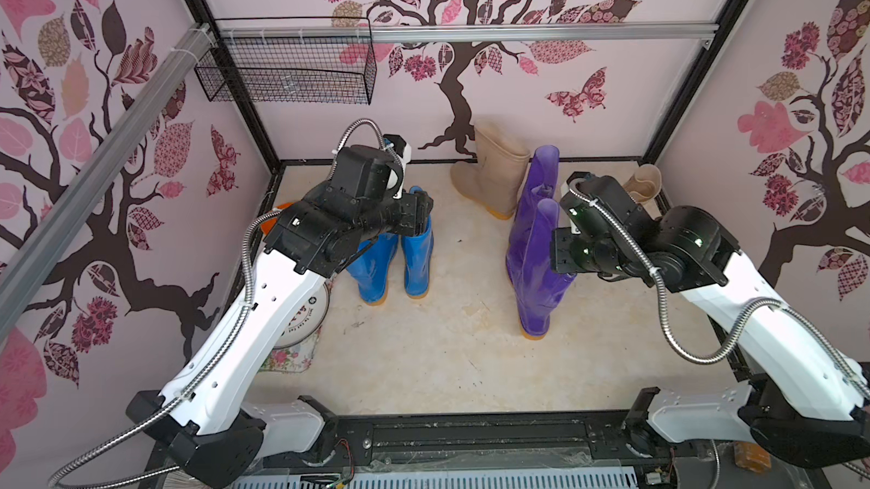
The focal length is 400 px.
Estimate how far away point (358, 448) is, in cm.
73.9
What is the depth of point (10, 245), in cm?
51.3
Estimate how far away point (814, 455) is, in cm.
41.4
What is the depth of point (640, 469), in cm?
73.4
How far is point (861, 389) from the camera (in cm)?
38.6
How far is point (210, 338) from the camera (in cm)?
39.9
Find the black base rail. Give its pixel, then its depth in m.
(562, 438), 0.768 m
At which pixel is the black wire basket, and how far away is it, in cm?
(282, 72), 123.6 cm
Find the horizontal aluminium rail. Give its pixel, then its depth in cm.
(264, 34), 91.9 cm
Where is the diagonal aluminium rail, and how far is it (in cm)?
(157, 96), 72.5 cm
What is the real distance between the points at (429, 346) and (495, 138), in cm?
50.0
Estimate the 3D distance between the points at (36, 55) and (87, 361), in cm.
45.2
